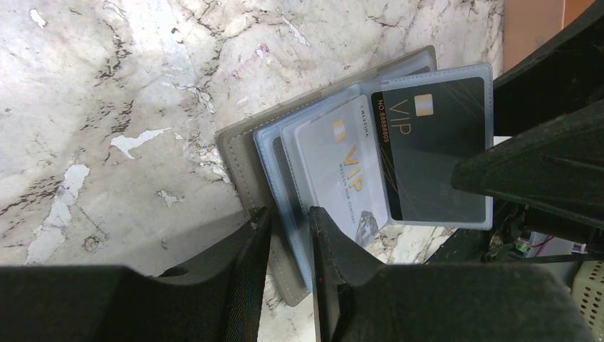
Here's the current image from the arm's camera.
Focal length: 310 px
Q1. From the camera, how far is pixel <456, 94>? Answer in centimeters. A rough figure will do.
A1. 15 cm

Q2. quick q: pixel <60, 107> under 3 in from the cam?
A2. no

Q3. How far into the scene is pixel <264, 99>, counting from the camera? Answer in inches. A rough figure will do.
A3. 6 in

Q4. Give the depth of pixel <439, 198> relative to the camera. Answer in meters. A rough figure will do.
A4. 0.18 m

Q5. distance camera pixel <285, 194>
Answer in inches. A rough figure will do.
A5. 6 in

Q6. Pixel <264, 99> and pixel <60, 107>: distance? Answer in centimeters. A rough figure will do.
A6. 8 cm

